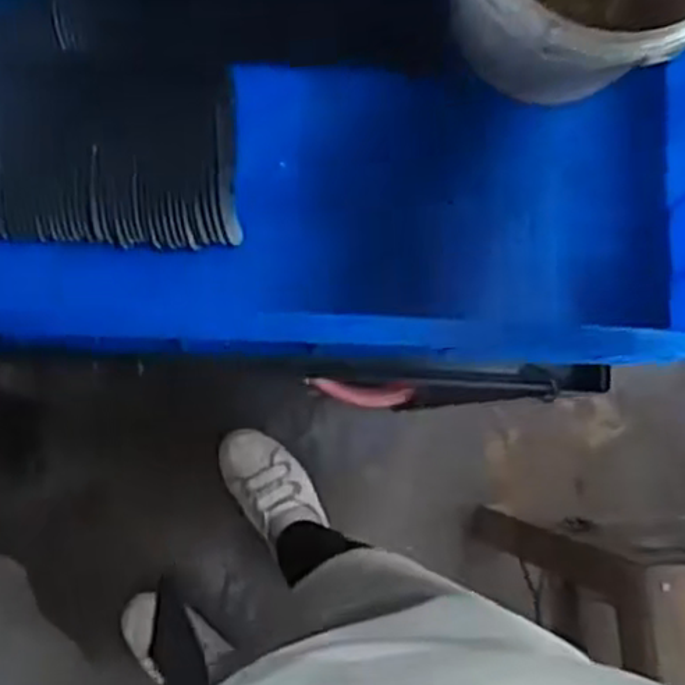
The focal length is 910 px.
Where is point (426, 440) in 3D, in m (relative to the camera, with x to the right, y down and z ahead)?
(0.113, 0.134, 1.239)

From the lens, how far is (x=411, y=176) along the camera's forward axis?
622mm

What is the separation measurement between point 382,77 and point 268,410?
692 mm

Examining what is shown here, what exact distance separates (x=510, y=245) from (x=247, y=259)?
179 mm

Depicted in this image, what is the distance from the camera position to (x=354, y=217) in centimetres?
61.6

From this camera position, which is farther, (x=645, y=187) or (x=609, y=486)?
(x=609, y=486)

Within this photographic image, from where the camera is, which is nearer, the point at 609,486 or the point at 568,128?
the point at 568,128

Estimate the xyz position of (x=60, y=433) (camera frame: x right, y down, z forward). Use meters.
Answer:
(-0.382, 0.123, 1.206)

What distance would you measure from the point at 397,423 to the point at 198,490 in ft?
0.943

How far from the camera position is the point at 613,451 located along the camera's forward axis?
4.277 feet

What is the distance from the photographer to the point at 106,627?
1191mm

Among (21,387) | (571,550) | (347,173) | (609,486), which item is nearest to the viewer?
(347,173)

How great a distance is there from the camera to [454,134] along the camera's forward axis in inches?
24.54

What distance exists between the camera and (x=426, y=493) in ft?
4.062

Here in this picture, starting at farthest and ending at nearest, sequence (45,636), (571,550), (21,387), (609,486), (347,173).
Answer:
(609,486), (21,387), (571,550), (45,636), (347,173)

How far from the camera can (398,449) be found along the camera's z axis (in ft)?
4.074

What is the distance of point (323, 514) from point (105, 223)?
697 mm

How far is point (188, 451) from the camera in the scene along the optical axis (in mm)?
1240

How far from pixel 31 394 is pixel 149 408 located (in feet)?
0.517

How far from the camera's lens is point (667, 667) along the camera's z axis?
31.78 inches

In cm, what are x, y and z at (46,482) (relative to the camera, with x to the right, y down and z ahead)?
(-39.9, 18.8, 120.0)

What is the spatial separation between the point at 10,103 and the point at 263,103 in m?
0.168

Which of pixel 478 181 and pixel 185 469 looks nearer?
pixel 478 181
